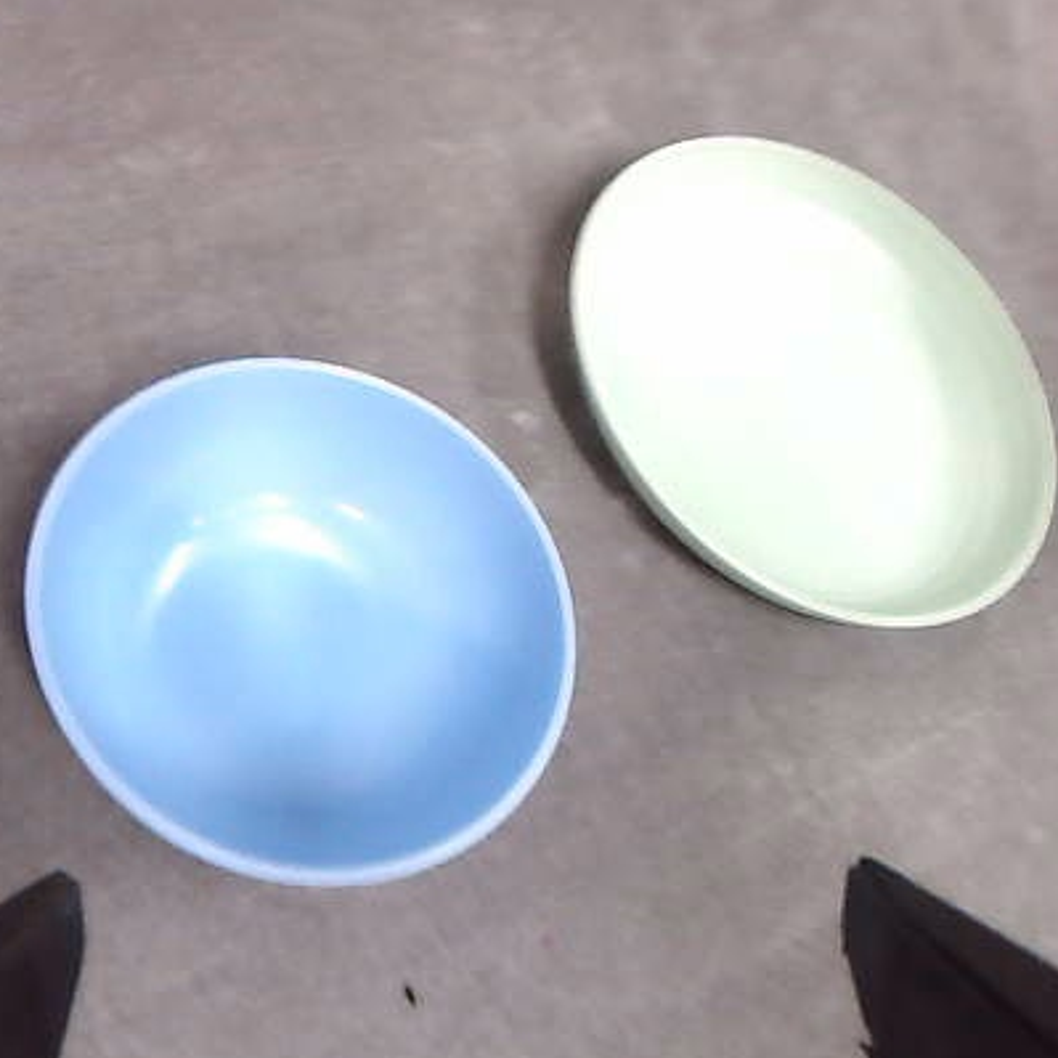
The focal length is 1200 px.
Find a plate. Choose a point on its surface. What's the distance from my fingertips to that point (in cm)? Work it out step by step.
Where the fingertips would meet: at (477, 900), depth ≈ 12.3 cm
Plate: at (810, 377), depth ≈ 45.7 cm
Ahead = object depth − fingertip depth = 45.7 − 12.3 = 33.4 cm
Right of the fingertips ≈ 12.9 cm
Down from the fingertips ≈ -11.8 cm
Distance = √(ahead² + right² + down²) = √(33.4² + 12.9² + (-11.8)²) = 37.7 cm
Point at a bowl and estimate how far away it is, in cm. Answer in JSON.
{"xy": [300, 621], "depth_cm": 33.8}
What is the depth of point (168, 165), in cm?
39.1
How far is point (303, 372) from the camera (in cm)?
31.7
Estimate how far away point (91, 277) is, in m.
0.366
